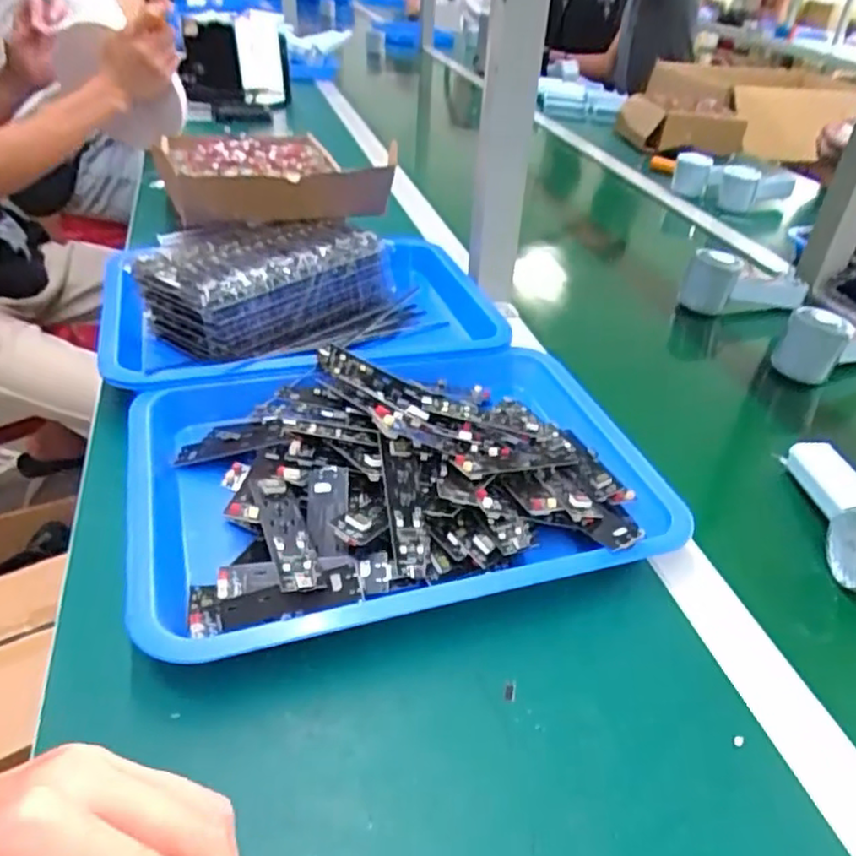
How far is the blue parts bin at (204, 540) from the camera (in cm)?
46.4
